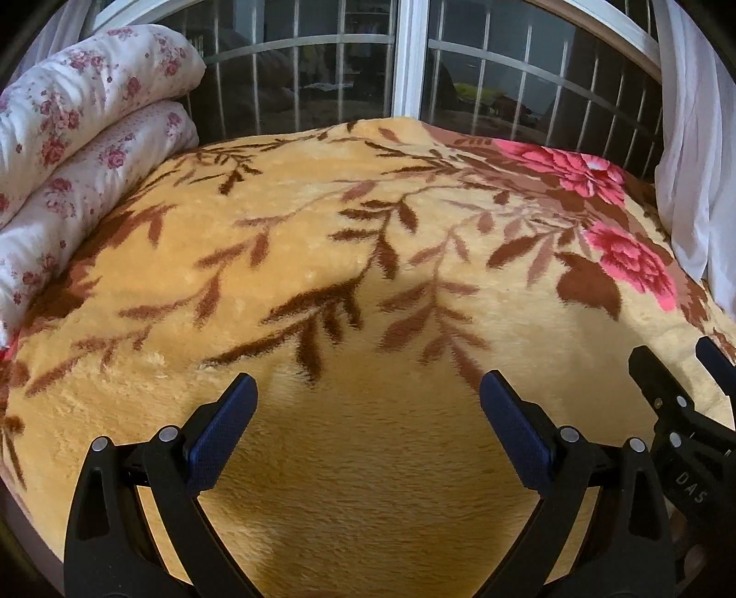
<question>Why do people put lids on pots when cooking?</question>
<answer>A lid traps heat and steam, so food cooks faster and less water boils away.</answer>
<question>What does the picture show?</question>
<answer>A robot's black grippers are held over a fuzzy yellow blanket with brown leaves and pink flowers, in front of a window.</answer>
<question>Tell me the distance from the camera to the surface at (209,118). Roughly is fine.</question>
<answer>Maybe 0.56 meters.</answer>
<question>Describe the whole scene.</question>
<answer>A plush yellow blanket patterned with brown leaves and pink flowers covers a broad surface, with black gripper fingers in the foreground and part of another black device at the right. On the left is a folded or rolled pile of white bedding with a pinkish-red floral print. Behind are dark window panes with bars and a white frame, with pale curtains at the sides.</answer>
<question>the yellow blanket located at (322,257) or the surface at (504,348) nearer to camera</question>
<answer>The nearer one is the surface at (504,348).</answer>
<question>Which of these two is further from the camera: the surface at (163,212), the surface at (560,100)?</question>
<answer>Probably the surface at (560,100).</answer>
